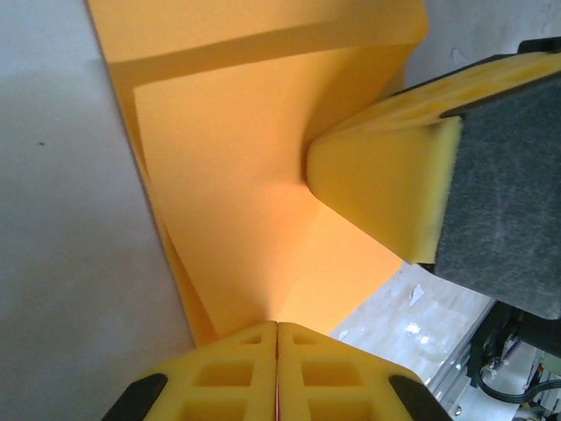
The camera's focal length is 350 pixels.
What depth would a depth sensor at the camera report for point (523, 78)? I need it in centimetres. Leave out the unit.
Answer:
7.4
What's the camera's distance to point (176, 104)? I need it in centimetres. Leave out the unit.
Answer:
6.8
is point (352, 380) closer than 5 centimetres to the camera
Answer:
No
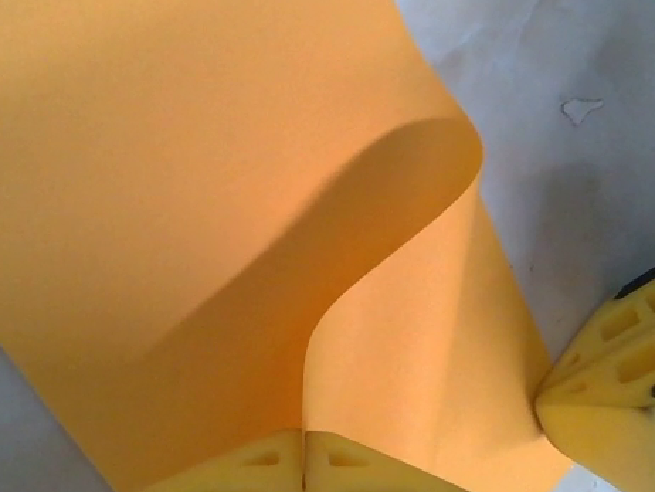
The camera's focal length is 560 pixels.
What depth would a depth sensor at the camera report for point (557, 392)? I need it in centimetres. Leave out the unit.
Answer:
13.5
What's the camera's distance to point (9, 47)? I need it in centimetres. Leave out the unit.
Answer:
8.3
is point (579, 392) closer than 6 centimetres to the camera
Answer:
No
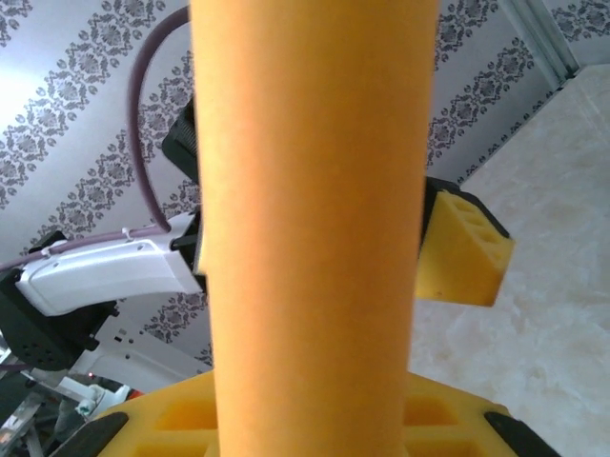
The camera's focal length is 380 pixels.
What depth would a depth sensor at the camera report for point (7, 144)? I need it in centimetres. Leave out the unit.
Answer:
60.8
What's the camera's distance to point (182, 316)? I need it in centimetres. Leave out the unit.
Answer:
78.1
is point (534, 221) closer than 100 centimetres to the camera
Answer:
Yes
